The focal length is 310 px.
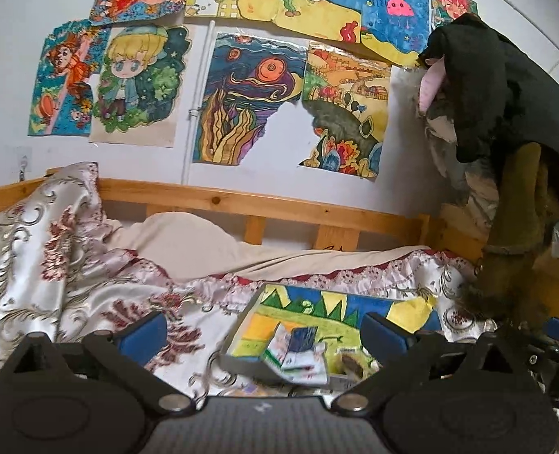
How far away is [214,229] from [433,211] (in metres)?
0.674

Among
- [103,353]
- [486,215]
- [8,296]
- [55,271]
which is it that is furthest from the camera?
[486,215]

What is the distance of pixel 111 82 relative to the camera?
2.225 feet

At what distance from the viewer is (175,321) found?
484mm

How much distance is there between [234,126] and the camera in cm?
76.3

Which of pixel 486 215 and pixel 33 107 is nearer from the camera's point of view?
pixel 486 215

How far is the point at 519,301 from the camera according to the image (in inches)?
18.35

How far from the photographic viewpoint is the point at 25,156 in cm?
67.2

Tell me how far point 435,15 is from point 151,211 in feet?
3.627

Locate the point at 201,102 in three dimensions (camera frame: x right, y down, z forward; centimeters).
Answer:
(-20.2, -32.9, 73.4)

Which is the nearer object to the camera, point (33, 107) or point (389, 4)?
point (33, 107)

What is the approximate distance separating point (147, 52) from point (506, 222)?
936 millimetres

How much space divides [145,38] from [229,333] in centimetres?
78.2

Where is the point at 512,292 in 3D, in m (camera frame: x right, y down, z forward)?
(0.448, 0.117, 0.445)

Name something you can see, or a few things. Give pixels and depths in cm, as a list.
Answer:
- snack packets (296,352): 39.2 cm
- painted board (343,305): 58.5 cm

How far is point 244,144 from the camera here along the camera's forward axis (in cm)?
77.8

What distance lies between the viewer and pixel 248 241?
0.768 metres

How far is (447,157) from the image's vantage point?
67.5 cm
